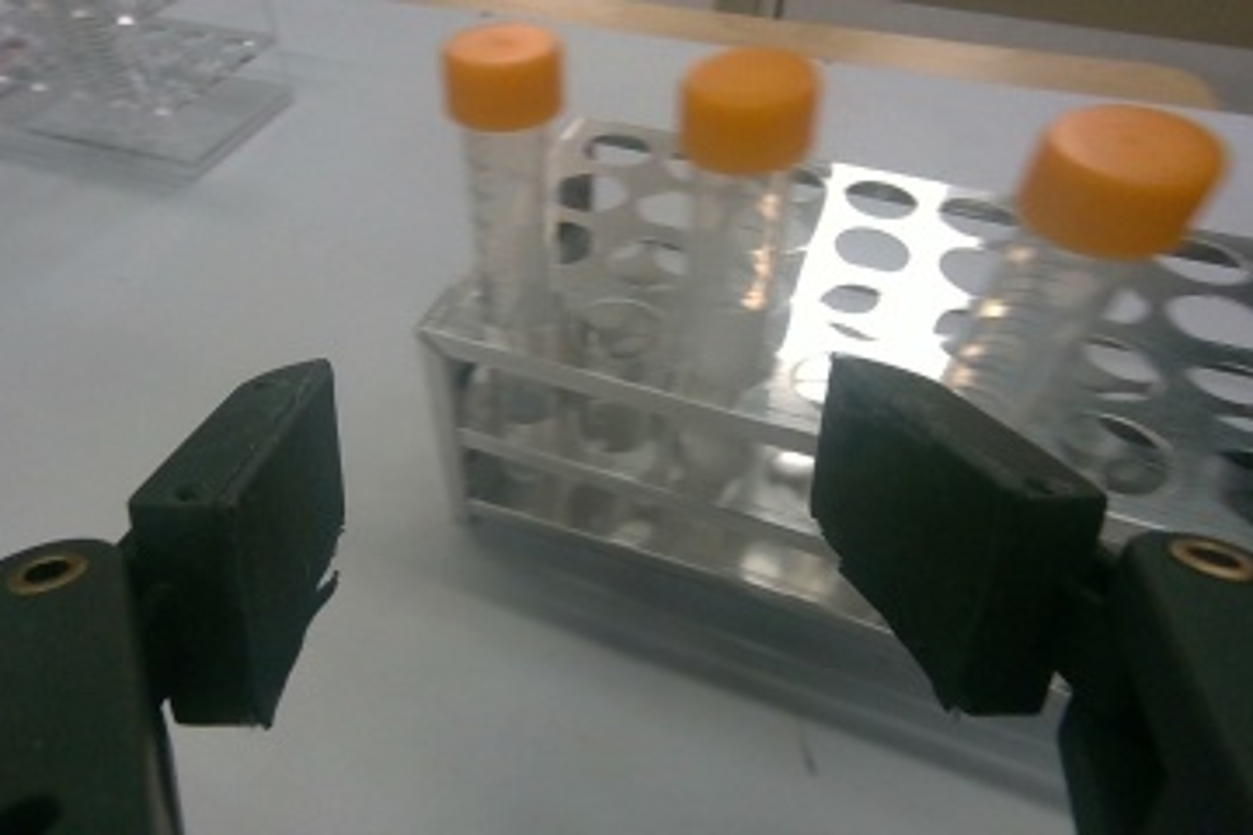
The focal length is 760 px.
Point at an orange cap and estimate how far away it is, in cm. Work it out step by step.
Position in the image: (1125, 165)
Endpoints: (1088, 253), (1150, 113)
Size in the image = sqrt((1150 - 1088)**2 + (253 - 113)**2) = 153 px
Actual size ~ 2.0 cm
Depth = focal length * actual size / size in the image = 760 * 2.0 / 153 = 9.9 cm
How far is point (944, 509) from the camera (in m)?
0.079
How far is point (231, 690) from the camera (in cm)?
7.4
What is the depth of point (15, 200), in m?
0.335
